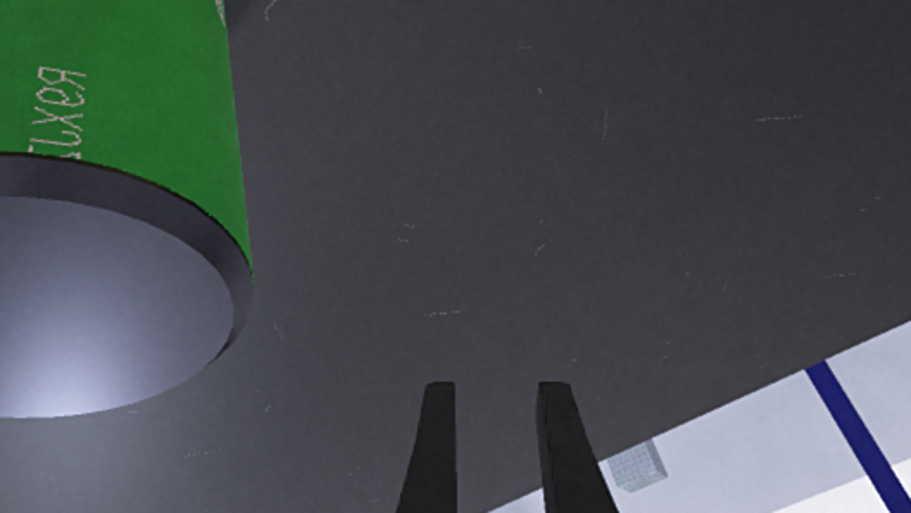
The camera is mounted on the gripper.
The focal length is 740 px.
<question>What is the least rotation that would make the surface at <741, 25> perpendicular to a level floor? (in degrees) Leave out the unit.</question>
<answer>90</answer>
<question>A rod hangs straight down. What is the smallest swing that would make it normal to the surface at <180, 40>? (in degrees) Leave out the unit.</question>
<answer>90</answer>
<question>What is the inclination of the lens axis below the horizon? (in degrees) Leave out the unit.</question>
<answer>36</answer>
